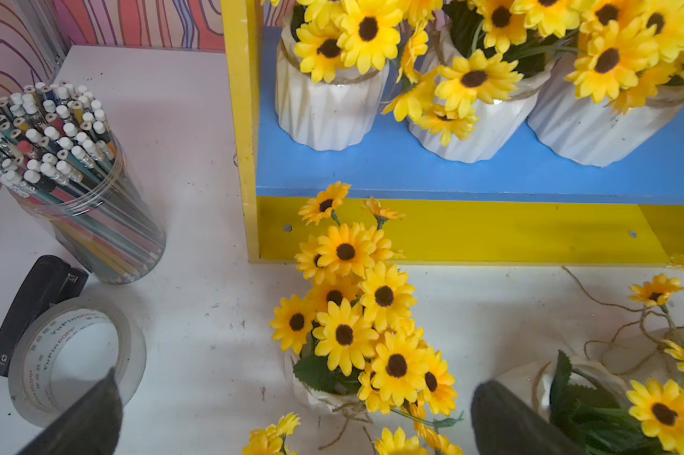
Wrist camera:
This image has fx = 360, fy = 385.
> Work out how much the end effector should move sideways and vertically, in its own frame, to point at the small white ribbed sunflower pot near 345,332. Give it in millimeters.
The gripper should go 31 millimetres right and 76 millimetres down.
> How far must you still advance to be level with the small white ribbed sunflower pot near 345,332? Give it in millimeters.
It's 95 millimetres.
